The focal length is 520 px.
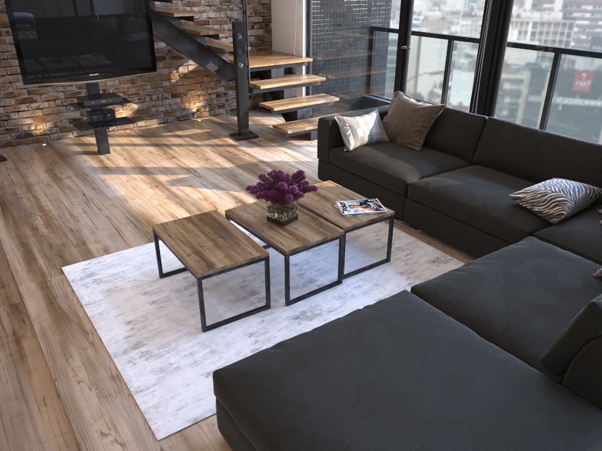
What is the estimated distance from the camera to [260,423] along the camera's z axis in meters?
1.70

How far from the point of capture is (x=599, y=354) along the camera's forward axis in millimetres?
1720

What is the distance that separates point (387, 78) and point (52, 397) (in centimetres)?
427

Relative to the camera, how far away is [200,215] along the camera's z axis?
10.2 feet

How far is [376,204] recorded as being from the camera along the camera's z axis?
10.6ft

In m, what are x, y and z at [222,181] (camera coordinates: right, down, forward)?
(-0.69, -0.46, 4.60)

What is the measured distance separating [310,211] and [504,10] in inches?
94.4

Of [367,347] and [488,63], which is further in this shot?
[488,63]

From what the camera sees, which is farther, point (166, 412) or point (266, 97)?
point (266, 97)

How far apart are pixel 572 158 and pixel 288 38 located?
162 inches

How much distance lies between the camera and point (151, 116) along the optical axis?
20.5 feet

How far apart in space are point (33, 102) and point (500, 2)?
4.60m

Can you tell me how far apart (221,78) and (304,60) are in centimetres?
100

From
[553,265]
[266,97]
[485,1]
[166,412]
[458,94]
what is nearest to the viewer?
[166,412]

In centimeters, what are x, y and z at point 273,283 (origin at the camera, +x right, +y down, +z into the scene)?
(-16, 30, 309)

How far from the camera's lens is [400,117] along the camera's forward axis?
4277 millimetres

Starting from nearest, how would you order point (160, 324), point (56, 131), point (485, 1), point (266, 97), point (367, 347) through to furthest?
point (367, 347), point (160, 324), point (485, 1), point (56, 131), point (266, 97)

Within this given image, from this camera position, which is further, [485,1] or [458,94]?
[458,94]

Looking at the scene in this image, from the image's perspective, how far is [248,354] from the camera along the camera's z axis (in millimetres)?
2515

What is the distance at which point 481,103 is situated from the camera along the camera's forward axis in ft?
14.6

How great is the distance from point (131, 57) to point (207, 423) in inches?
155

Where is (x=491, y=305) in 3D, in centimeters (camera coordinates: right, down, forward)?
(82, 31, 224)

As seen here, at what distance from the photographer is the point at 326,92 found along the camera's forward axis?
6222 millimetres
